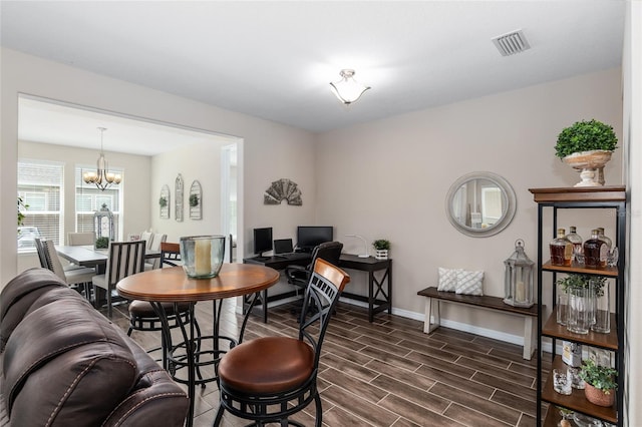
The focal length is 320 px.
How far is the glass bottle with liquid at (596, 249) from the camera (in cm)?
178.5
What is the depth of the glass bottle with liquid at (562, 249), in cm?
191.1
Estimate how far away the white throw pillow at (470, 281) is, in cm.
347.7
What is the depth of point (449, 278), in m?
3.62
